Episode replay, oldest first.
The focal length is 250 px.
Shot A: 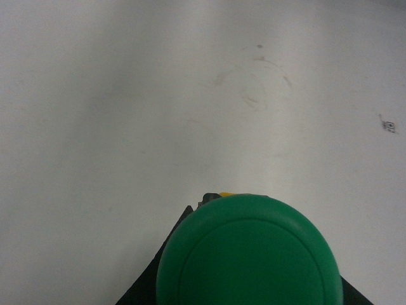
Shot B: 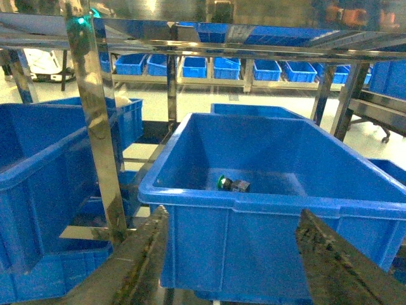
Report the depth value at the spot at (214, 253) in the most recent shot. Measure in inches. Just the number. 13.3
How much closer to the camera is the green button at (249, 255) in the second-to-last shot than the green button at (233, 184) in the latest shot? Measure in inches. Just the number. 22.4
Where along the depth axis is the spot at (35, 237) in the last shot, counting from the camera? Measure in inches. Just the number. 15.5
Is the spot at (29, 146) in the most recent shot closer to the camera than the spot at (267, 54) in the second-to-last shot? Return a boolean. False
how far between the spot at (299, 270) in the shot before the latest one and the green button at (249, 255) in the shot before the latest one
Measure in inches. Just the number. 0.5
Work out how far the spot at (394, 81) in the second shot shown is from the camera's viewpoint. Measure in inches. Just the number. 39.3
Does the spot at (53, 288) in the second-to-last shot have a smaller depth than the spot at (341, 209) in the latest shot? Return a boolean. True
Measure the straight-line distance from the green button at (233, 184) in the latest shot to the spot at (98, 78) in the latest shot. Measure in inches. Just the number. 15.3
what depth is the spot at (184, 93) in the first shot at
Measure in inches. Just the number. 8.4
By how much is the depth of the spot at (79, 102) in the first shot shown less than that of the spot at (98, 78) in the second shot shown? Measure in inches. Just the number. 6.2
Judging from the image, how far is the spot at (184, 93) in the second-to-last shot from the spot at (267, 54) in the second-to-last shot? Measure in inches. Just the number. 3.6
